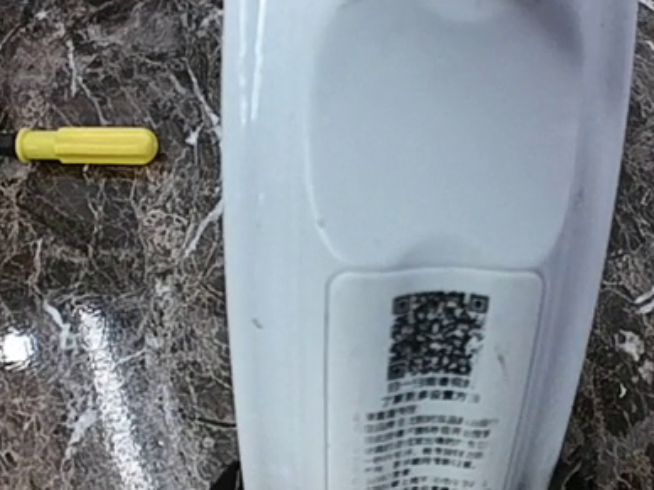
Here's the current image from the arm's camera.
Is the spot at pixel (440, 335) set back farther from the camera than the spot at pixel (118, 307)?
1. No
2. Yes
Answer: 1. No
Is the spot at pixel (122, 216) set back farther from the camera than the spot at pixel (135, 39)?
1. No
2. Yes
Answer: 1. No
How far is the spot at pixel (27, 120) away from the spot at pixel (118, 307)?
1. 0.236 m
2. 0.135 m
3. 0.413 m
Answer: 2. 0.135 m
